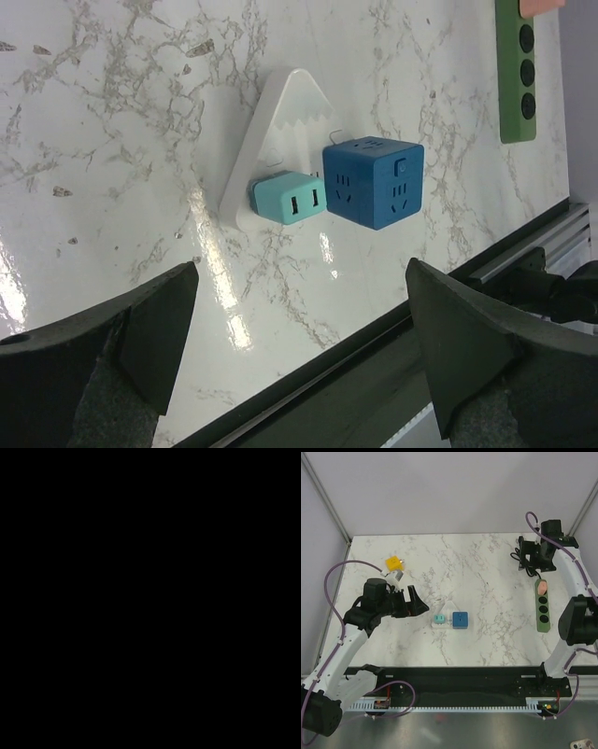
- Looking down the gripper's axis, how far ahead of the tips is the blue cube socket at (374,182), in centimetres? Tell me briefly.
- 12 cm along the approach axis.
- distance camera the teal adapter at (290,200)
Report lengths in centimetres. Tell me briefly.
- I'd say 25 cm.
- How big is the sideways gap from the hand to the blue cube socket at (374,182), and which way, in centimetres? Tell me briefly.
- Something like 5 cm right.
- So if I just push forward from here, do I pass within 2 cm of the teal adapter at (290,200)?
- no
